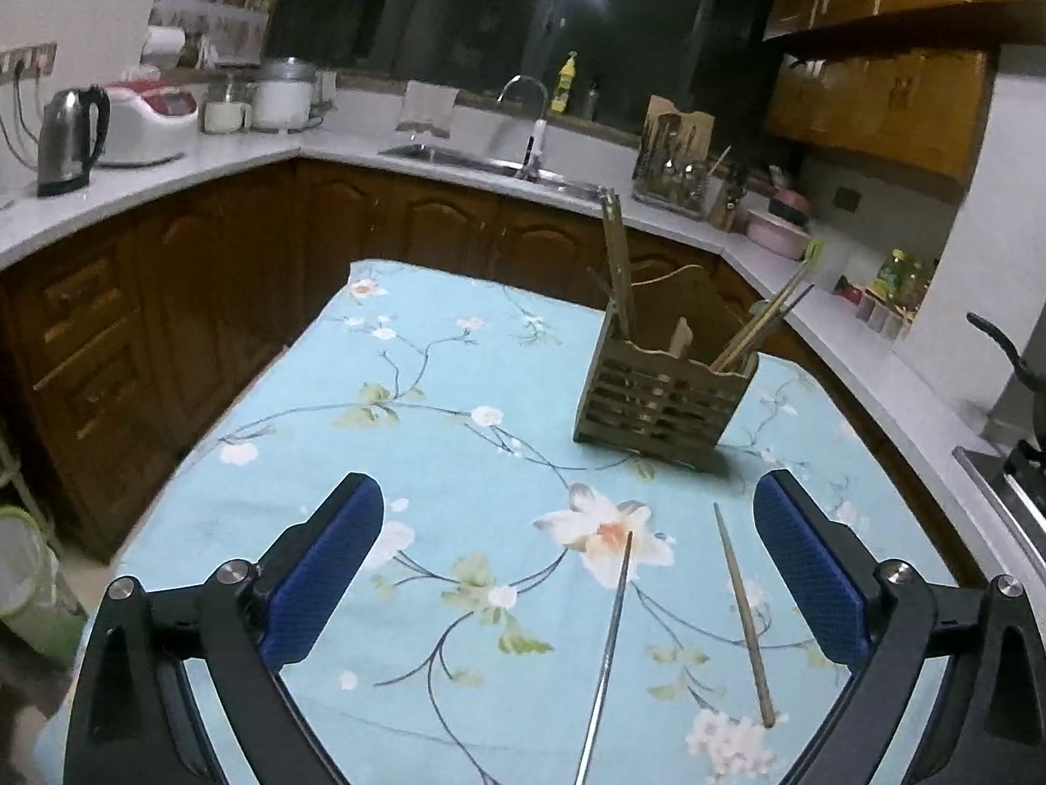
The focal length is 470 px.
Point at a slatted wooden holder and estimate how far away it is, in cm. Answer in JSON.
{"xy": [646, 401], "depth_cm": 43.1}
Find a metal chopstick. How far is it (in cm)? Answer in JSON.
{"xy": [609, 650], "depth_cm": 25.8}
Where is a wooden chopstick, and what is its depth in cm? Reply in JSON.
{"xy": [730, 558], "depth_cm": 35.4}
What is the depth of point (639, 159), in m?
1.656
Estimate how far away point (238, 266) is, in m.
1.113
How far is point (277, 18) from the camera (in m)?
1.534
